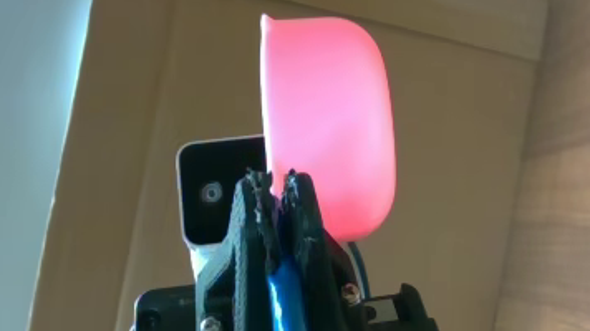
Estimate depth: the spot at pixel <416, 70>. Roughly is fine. Roughly 35 in.
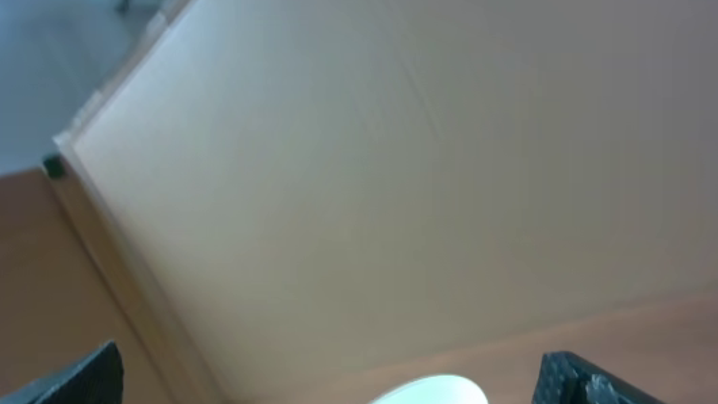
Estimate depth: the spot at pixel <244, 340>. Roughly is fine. Roughly 39 in.
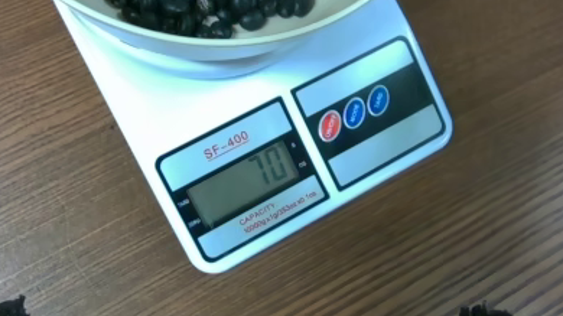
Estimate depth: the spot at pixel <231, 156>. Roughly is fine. Roughly 9 in.
